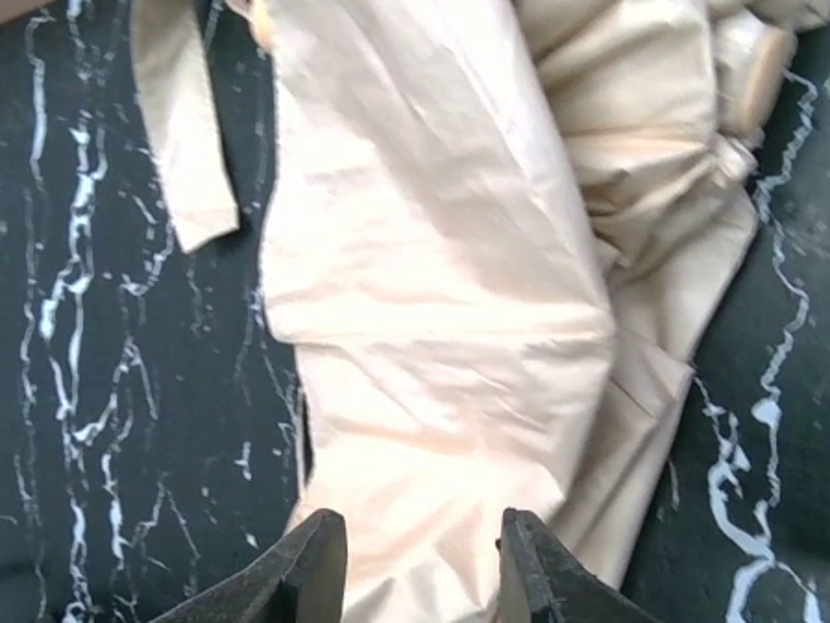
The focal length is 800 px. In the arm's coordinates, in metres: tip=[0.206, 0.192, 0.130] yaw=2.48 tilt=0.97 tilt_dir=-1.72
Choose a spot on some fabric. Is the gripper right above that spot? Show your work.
Fabric: pixel (451, 315)
Where the gripper would land: (621, 475)
Offset right in the image ≈ -0.033 m
Offset up in the image ≈ 0.044 m
Image right, in the arm's axes = (cos(yaw), sin(yaw)) = (cos(2.48), sin(2.48)) = (-0.789, 0.614)
Image up, in the arm's axes = (-sin(yaw), cos(yaw)) = (-0.614, -0.789)
Move = offset right × image right + offset up × image up = -0.033 × (-0.789, 0.614) + 0.044 × (-0.614, -0.789) = (-0.001, -0.055) m
Target = tip + move = (0.206, 0.192) + (-0.001, -0.055) = (0.205, 0.137) m
Distance to move = √((-0.001)² + (-0.055)²) = 0.055 m
Lined up (within 0.02 m)? 0.055 ≥ 0.02, so no
